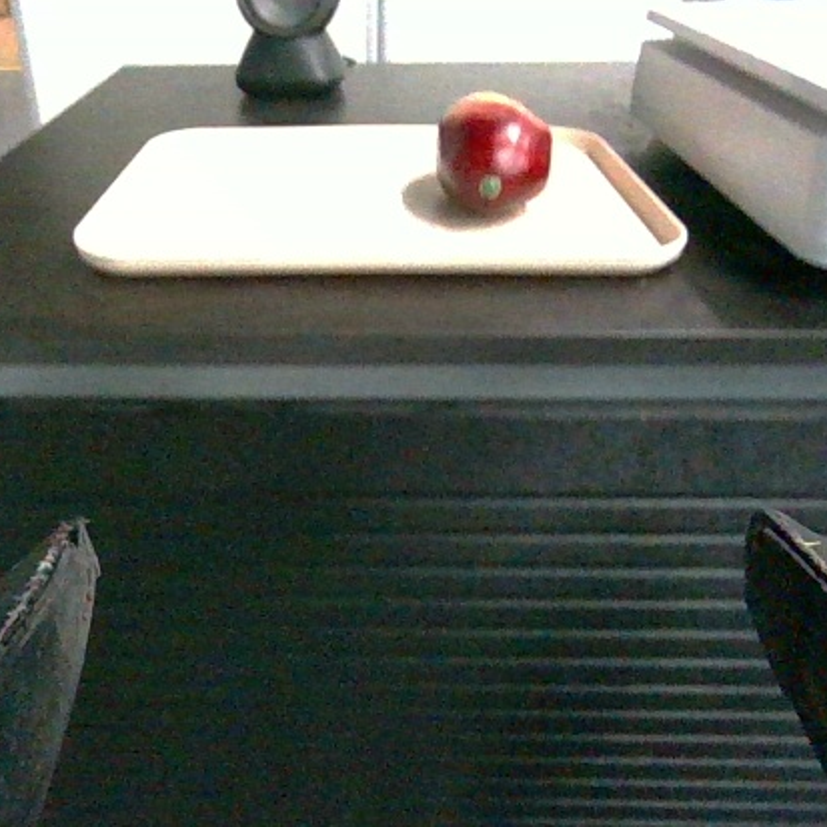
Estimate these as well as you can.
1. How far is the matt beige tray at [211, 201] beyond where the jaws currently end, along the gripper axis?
382 millimetres
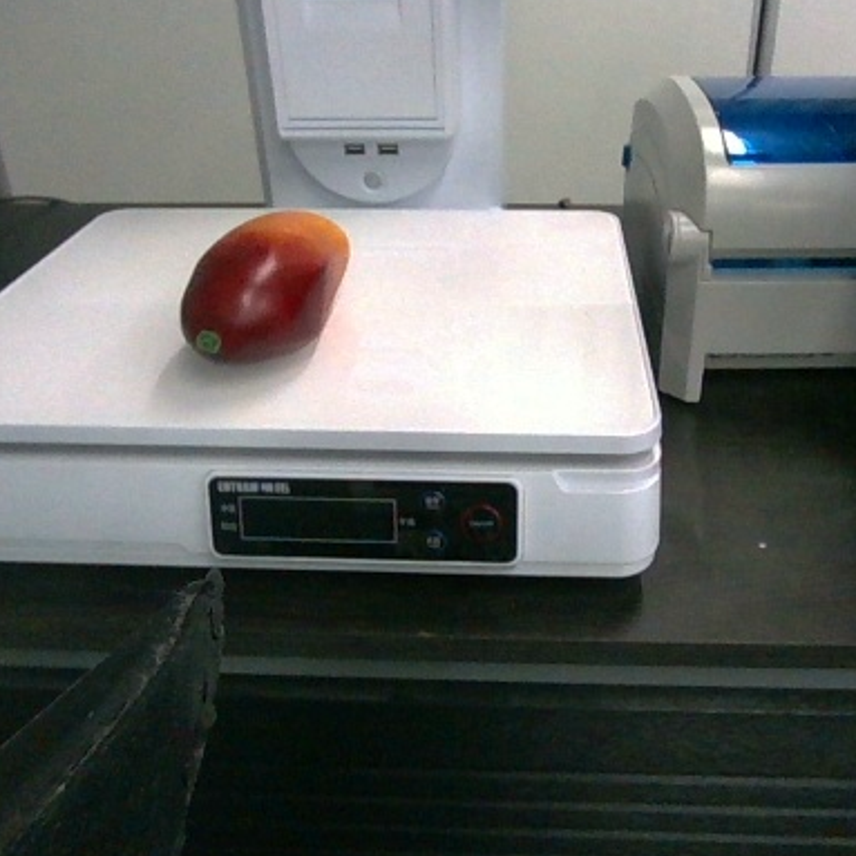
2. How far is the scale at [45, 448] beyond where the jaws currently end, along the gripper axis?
247 millimetres
